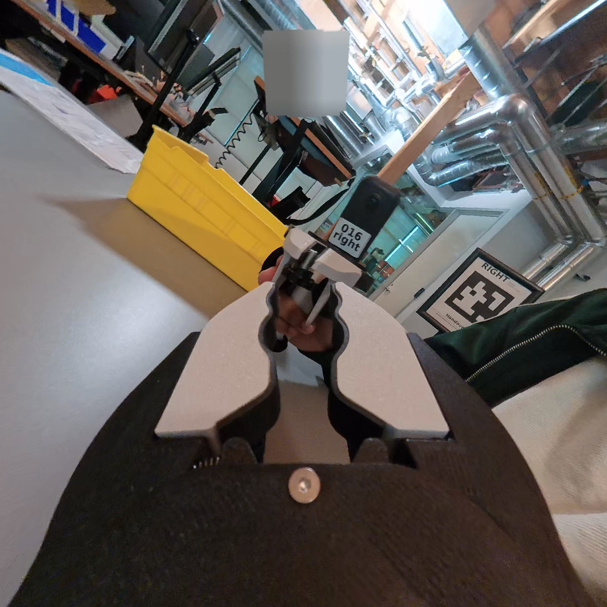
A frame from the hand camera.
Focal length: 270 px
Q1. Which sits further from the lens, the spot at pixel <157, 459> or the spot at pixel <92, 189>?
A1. the spot at pixel <92, 189>

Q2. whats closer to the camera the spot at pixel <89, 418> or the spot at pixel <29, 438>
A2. the spot at pixel <29, 438>

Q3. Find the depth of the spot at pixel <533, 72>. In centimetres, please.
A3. 236.3 cm

